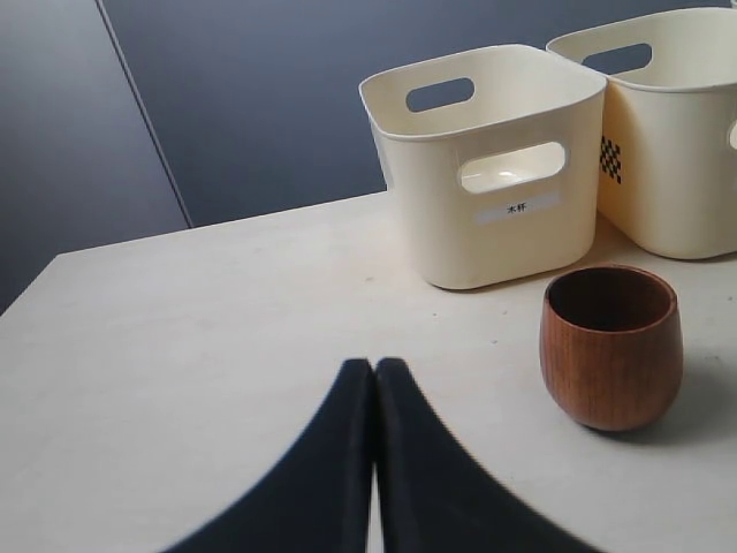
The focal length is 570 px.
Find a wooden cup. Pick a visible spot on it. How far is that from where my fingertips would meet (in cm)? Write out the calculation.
Where the fingertips would meet: at (374, 402), depth ≈ 12.0 cm
Wooden cup: at (609, 346), depth ≈ 30.4 cm
Ahead = object depth - fingertip depth = 30.4 - 12.0 = 18.4 cm
Right of the fingertips ≈ 12.8 cm
Down from the fingertips ≈ 1.9 cm
Distance = sqrt(ahead^2 + right^2 + down^2) = sqrt(18.4^2 + 12.8^2 + 1.9^2) = 22.5 cm
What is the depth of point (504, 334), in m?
0.450
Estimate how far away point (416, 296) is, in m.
0.517
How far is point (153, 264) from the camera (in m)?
0.679
